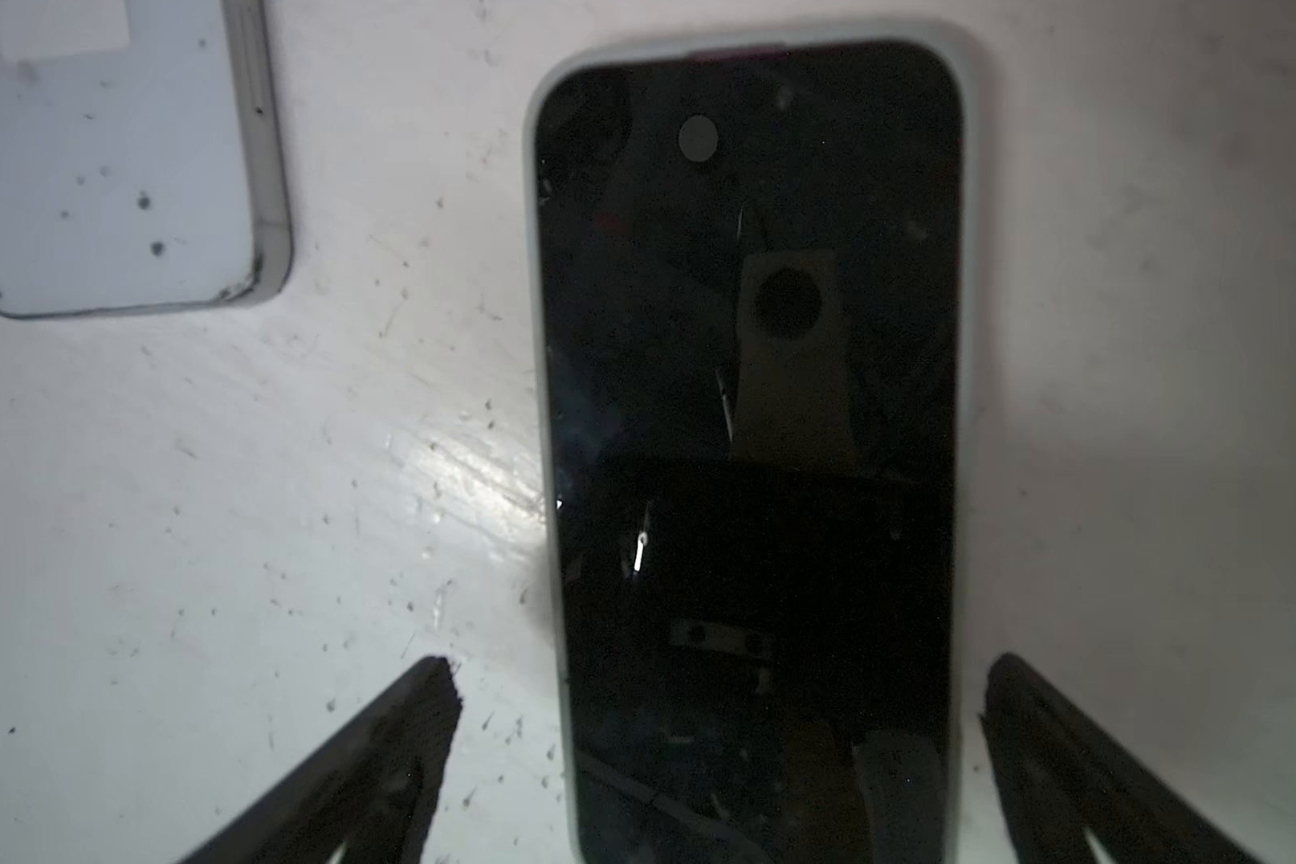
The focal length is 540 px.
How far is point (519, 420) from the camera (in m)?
0.109
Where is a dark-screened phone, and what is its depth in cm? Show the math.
Location: (749, 401)
Edges: (550, 452), (954, 452)
Size in the image = 954 - 550 = 404 px
Real size: about 7.1 cm
Depth = focal length * real size / size in the image = 540 * 7.1 / 404 = 9.5 cm
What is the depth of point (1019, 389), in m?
0.097
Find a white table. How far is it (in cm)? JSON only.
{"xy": [1203, 319], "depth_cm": 9.2}
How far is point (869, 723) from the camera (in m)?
0.099
